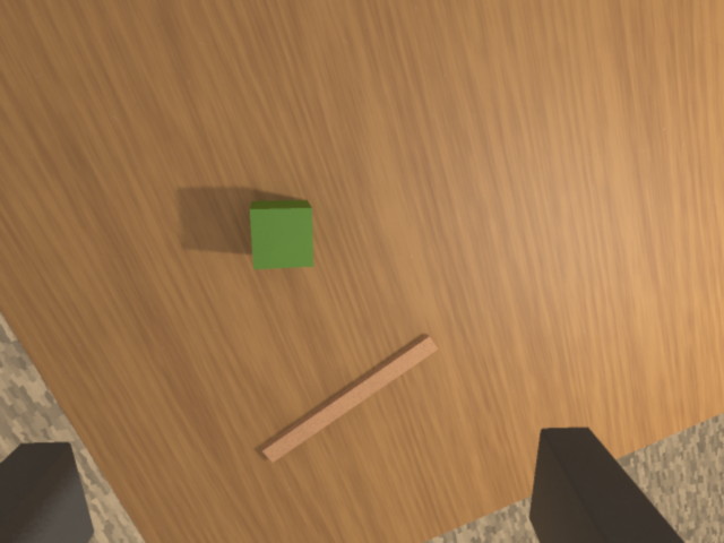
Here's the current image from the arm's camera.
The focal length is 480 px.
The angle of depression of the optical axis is 71°.
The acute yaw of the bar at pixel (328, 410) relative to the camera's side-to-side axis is 33°.
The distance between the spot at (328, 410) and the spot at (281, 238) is 6.6 inches.
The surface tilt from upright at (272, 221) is 90°.
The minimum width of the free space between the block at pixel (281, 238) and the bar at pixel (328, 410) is 4.7 inches.
